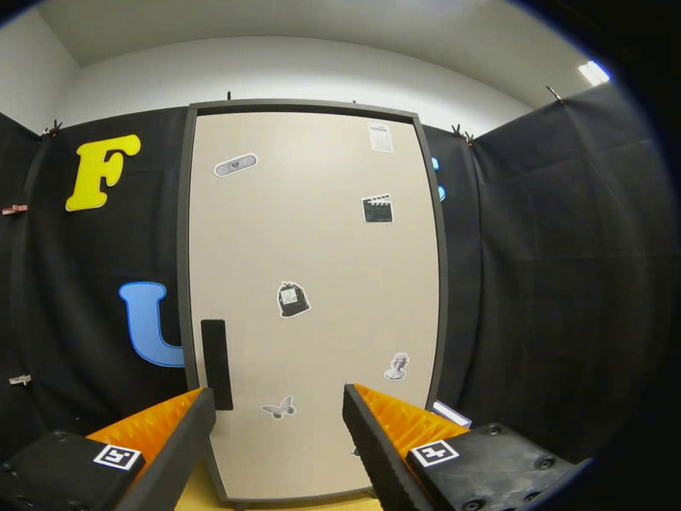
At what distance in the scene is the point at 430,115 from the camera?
1.14 metres

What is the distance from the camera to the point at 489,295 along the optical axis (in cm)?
101.1

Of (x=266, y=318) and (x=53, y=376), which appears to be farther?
(x=53, y=376)

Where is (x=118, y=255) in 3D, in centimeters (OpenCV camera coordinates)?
(-65.2, -0.9, 64.7)

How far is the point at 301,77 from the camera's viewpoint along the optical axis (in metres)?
0.97

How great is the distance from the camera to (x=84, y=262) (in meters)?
0.60

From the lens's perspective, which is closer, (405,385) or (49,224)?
(405,385)

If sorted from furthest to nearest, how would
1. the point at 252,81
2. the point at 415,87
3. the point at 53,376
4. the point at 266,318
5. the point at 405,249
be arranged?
the point at 415,87 → the point at 252,81 → the point at 53,376 → the point at 405,249 → the point at 266,318

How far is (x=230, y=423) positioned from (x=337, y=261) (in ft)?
0.92

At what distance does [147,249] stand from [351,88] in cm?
109.4

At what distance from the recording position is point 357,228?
354 millimetres

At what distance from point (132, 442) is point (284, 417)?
287 mm

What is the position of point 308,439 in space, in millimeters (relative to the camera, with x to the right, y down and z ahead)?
(-28, 292, 312)

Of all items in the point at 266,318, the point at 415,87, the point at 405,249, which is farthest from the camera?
the point at 415,87

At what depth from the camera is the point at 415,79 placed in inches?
45.39

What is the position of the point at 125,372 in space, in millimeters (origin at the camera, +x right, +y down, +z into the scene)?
(-637, 414, 598)

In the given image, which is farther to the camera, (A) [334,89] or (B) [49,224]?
(A) [334,89]

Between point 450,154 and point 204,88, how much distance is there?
1.08 metres

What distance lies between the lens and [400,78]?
3.695 feet

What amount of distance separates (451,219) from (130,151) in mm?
1221

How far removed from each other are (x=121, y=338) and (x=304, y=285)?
0.71m

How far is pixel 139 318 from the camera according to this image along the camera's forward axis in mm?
640

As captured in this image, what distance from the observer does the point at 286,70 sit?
0.95m
